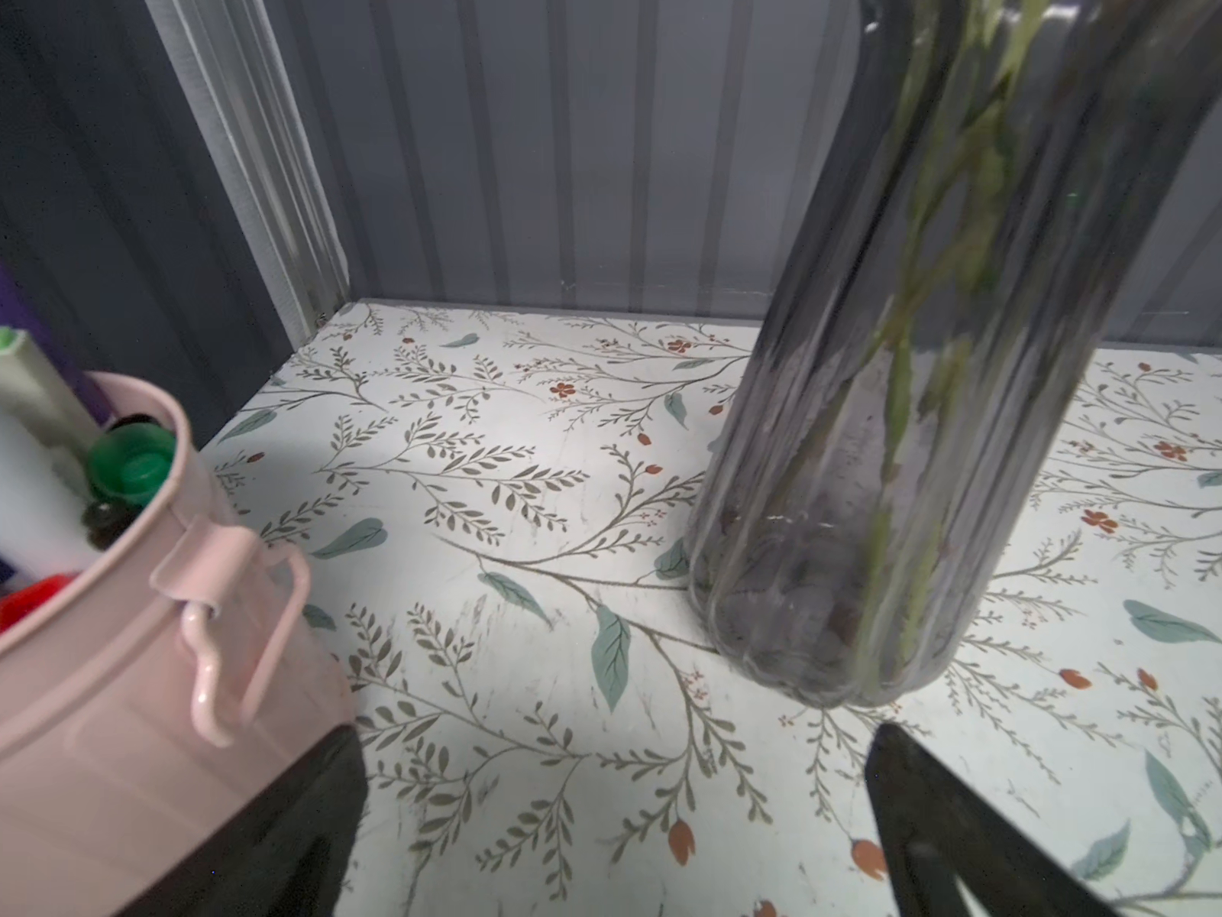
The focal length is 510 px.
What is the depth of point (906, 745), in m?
0.09
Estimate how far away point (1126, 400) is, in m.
0.32
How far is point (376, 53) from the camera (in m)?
0.33
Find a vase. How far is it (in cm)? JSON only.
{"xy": [1023, 116], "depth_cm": 8.4}
